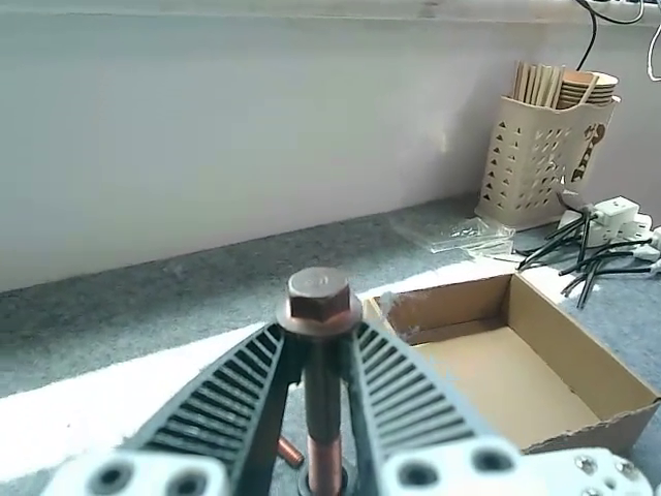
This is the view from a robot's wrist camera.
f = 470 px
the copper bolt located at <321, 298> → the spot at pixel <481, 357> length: 32 centimetres.
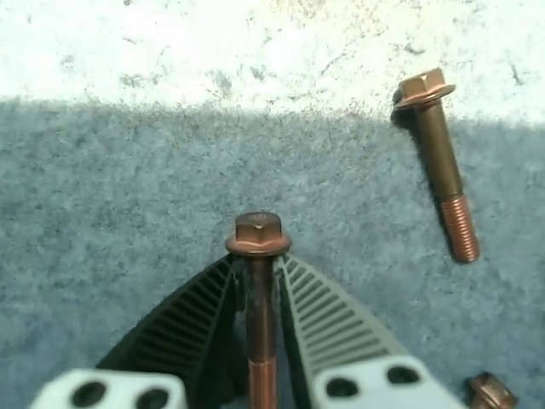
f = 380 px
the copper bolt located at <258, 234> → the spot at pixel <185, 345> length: 4 centimetres.
